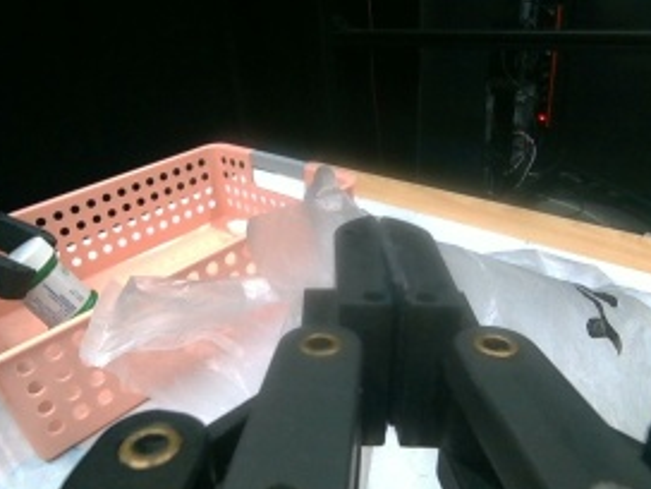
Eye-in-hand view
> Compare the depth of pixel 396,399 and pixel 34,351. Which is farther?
pixel 34,351
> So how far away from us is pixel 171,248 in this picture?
52.7 cm
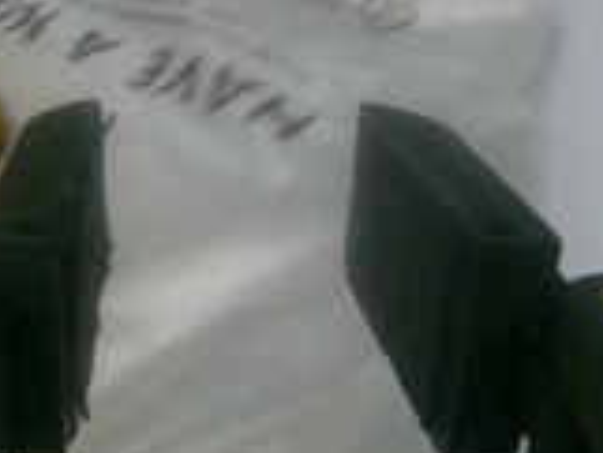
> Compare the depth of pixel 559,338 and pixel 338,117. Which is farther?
pixel 338,117
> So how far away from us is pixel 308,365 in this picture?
18.0 cm
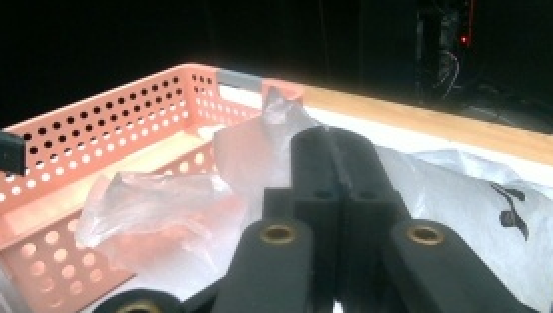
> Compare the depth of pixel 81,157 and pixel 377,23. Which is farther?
pixel 377,23
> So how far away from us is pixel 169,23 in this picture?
134.6 cm
